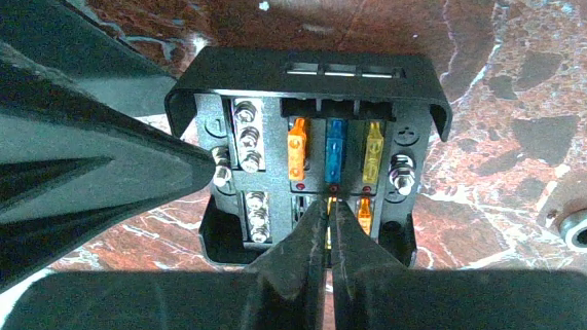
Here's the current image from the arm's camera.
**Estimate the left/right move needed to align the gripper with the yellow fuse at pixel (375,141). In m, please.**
I'd say 0.020m to the right.

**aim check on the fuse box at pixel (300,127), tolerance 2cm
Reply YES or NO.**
NO.

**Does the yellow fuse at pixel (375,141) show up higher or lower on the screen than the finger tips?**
The yellow fuse at pixel (375,141) is higher in the frame.

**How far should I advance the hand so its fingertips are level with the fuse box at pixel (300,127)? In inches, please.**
0.3in forward.

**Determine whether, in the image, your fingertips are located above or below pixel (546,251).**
The fingertips appear above pixel (546,251) in the image.

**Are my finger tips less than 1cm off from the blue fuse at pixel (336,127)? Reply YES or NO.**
NO.

